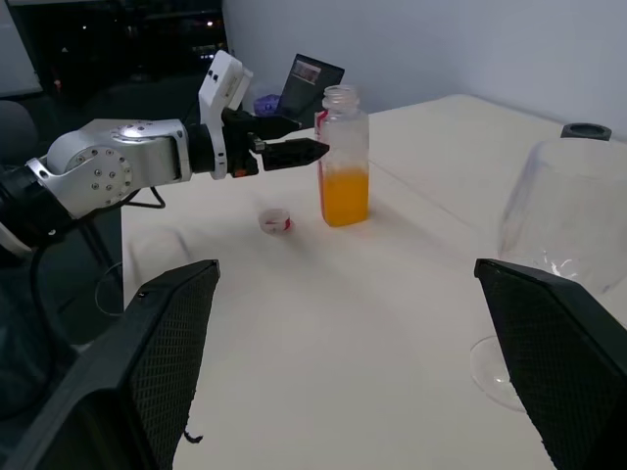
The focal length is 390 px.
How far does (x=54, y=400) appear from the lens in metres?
0.053

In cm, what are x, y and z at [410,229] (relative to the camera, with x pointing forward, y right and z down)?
(46.1, 11.8, -0.8)

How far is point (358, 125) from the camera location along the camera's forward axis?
41.3cm

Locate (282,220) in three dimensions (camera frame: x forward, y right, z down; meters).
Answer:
(0.477, -0.037, -0.019)

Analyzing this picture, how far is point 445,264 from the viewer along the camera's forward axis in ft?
1.326

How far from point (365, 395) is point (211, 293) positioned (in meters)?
0.224

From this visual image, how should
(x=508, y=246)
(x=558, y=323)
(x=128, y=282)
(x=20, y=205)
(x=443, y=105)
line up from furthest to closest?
(x=443, y=105) → (x=128, y=282) → (x=20, y=205) → (x=508, y=246) → (x=558, y=323)

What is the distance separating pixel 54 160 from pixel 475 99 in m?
0.838

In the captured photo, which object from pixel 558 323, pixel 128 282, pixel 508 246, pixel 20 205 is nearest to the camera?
pixel 558 323

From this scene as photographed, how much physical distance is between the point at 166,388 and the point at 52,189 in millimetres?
306

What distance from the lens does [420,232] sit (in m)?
0.454

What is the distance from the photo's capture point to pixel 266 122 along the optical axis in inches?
15.42

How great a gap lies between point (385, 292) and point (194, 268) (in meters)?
0.305

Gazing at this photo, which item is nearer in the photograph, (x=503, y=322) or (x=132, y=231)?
(x=503, y=322)

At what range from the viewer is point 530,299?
0.079 meters

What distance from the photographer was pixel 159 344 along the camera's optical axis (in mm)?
65

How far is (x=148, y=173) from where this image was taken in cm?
35.1

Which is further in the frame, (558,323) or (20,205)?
(20,205)

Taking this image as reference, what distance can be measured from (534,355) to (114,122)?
1.245ft

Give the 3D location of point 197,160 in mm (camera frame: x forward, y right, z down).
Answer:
(370, -111, -73)

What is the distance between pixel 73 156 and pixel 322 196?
0.838ft

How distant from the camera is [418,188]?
21.33 inches

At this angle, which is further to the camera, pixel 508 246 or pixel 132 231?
pixel 132 231
